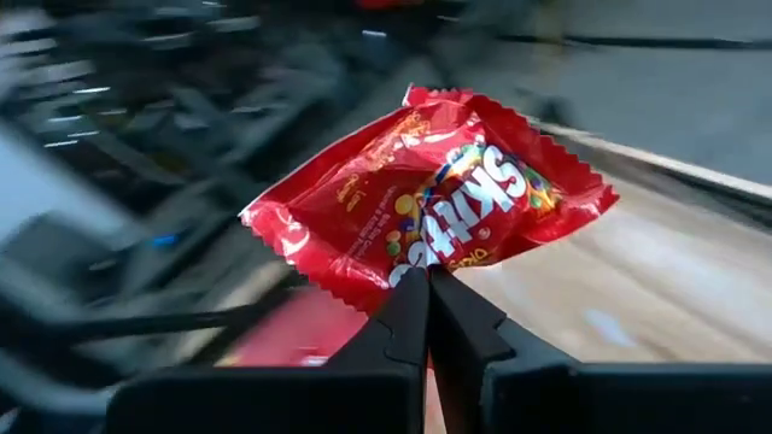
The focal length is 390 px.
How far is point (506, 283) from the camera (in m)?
0.445
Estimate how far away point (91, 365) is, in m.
0.605
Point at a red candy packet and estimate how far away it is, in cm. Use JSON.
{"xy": [446, 187], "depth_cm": 11.2}
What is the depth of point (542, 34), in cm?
266.1
